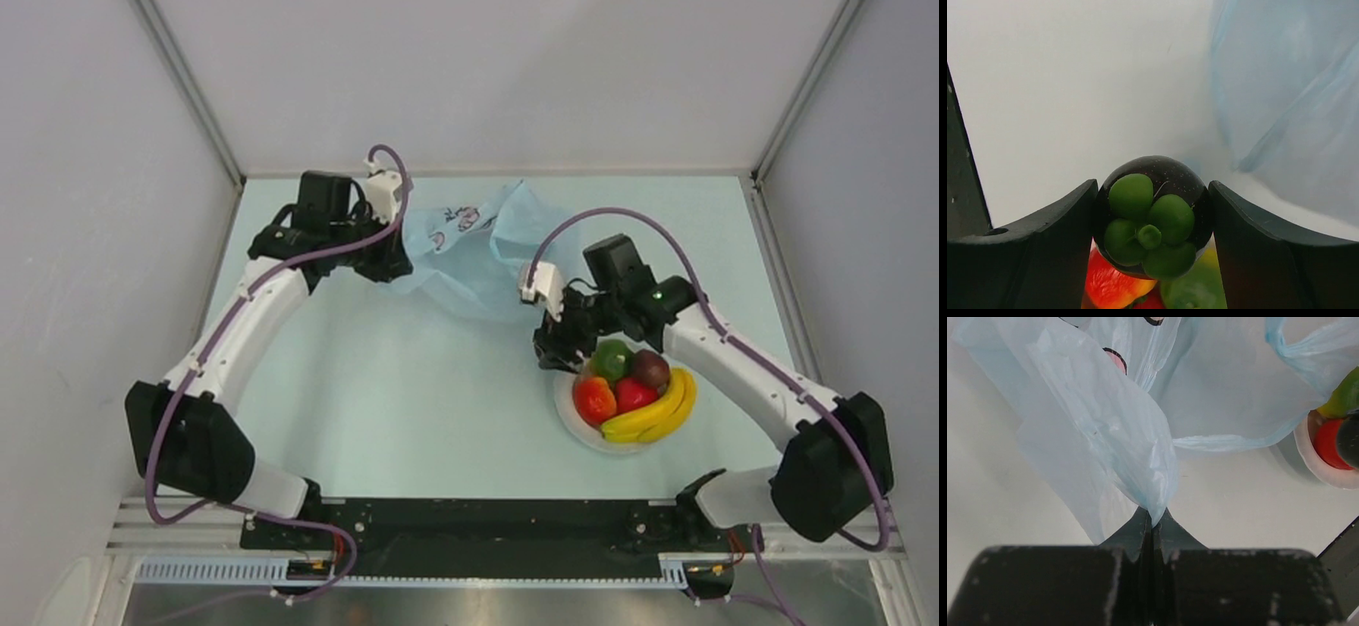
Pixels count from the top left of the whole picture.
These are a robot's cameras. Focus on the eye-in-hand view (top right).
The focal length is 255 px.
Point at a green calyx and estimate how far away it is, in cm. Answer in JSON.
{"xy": [1152, 222], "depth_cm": 11.6}
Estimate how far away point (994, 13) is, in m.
0.29
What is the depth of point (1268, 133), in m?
0.29
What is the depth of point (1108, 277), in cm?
22.1
